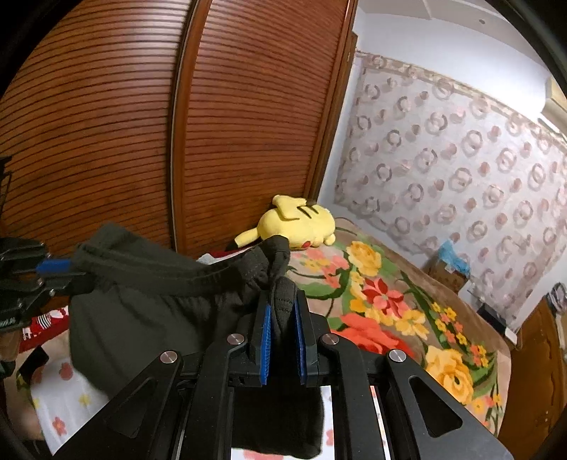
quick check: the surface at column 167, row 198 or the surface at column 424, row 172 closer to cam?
surface at column 167, row 198

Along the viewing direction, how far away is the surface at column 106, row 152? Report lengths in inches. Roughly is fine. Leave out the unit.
17

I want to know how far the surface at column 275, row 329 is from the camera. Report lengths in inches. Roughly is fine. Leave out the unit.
4

